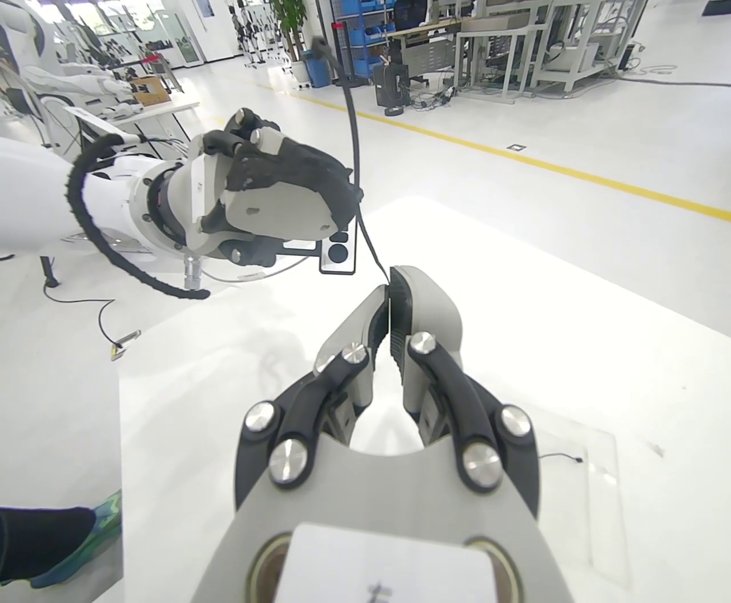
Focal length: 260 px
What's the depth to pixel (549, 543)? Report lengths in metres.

It's 0.201 m away.

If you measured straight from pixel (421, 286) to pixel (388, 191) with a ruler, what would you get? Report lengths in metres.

About 2.025 m.

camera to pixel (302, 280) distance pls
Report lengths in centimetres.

I'd say 43.3 cm.

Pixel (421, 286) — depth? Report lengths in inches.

I'd estimate 4.2 in.

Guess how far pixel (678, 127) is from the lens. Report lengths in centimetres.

Estimated at 206.0 cm.

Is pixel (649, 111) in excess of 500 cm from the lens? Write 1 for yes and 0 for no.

0

